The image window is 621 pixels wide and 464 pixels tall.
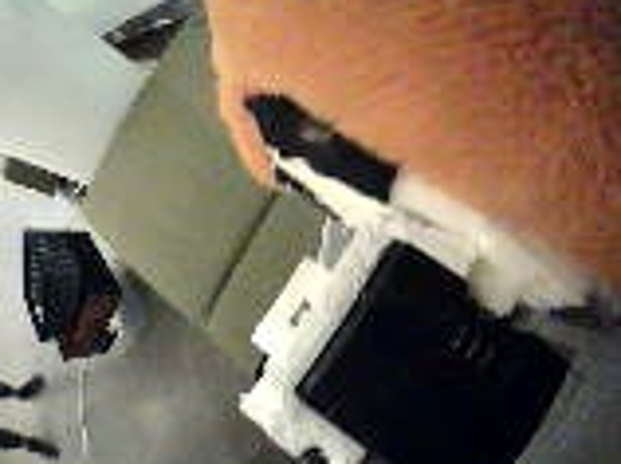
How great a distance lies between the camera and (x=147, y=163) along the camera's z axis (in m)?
0.633

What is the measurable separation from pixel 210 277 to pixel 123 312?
3.033 feet

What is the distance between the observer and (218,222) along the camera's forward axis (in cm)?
52.2

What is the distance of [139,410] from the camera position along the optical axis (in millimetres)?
934

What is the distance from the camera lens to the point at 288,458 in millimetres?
765

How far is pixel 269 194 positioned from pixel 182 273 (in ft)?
0.723

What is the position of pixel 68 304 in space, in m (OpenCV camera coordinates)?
(-0.748, 0.209, 0.698)

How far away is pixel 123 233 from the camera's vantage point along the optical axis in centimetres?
60.1

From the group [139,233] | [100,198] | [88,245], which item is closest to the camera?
[139,233]

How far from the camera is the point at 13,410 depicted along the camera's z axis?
1178 mm

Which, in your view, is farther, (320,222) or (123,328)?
(123,328)

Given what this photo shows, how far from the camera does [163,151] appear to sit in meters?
0.624

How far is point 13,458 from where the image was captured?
105.2 cm

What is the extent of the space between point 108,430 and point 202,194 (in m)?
1.271

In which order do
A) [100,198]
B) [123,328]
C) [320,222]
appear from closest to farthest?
[320,222] → [100,198] → [123,328]

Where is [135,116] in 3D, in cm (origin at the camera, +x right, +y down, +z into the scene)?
(-45.5, -34.4, 70.7)

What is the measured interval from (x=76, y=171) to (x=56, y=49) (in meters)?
0.459

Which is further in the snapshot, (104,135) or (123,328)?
(123,328)

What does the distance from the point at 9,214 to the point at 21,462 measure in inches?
92.15

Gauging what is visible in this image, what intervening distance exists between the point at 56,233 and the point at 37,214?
1.464 meters

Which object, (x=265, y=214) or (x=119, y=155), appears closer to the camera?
(x=265, y=214)

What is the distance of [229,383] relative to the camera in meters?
0.887

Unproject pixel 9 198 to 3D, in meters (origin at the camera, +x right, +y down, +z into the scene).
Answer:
(-2.956, -0.517, 2.005)
